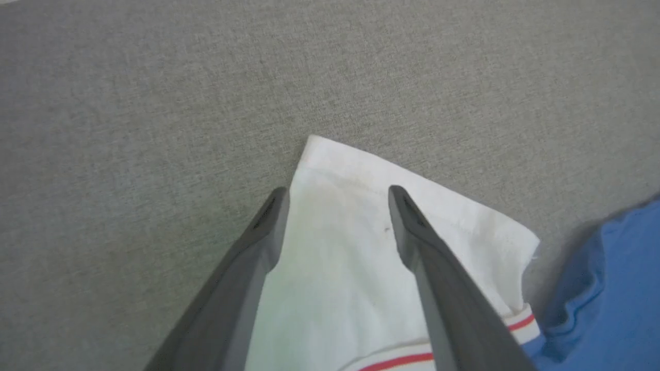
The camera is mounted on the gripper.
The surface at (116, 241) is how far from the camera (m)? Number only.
0.10

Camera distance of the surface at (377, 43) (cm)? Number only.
13

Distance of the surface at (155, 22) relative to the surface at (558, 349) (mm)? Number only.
268

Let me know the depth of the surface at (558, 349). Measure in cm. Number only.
13

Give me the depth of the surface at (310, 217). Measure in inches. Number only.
5

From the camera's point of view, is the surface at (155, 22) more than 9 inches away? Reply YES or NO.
NO

